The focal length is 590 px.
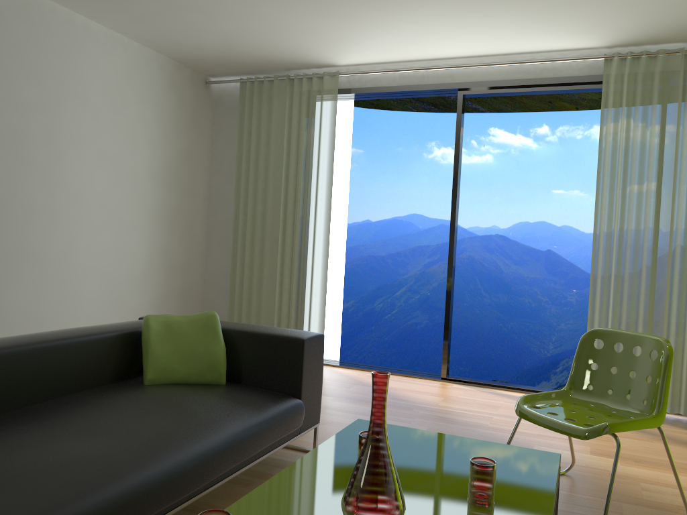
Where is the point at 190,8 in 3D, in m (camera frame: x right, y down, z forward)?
(-1.05, -1.70, 4.06)

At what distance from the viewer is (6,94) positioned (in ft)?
12.4

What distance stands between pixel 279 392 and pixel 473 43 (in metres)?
3.01

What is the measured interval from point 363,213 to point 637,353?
717cm

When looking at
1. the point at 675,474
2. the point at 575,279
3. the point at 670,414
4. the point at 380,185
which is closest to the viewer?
the point at 675,474

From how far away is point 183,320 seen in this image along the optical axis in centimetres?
294

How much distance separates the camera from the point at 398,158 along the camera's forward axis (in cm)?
1114

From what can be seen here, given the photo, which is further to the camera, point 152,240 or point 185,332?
point 152,240

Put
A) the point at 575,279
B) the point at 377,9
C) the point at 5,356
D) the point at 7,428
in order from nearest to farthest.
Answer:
the point at 7,428 < the point at 5,356 < the point at 377,9 < the point at 575,279

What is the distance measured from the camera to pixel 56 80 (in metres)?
4.13

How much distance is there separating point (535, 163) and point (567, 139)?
67 centimetres

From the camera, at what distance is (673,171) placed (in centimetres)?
419

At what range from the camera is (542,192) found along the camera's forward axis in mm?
10561

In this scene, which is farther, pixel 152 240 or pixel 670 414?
pixel 152 240

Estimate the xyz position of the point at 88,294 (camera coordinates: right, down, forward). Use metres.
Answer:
(-1.93, 0.28, 4.52)

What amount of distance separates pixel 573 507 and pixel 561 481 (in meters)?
0.31

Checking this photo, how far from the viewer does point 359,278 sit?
1111 cm

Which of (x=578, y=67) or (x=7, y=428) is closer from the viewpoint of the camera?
(x=7, y=428)

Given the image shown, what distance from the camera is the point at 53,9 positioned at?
408 centimetres

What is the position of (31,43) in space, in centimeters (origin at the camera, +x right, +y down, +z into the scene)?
(-207, -142, 394)

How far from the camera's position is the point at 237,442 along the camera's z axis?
7.41 feet

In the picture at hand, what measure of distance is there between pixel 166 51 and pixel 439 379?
3.59m

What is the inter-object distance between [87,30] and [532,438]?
414 cm
